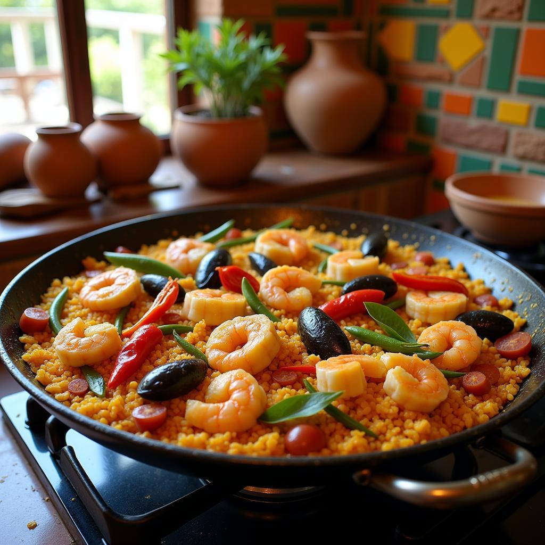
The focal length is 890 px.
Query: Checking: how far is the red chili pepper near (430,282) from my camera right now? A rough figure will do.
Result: 86 centimetres
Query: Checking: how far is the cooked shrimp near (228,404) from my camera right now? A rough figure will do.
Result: 68 centimetres
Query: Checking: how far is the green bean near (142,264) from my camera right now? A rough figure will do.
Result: 88 centimetres
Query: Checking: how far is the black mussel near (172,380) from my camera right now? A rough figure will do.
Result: 70 centimetres
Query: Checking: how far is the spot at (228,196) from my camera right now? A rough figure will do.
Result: 121 centimetres
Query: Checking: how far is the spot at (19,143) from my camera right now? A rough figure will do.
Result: 118 centimetres
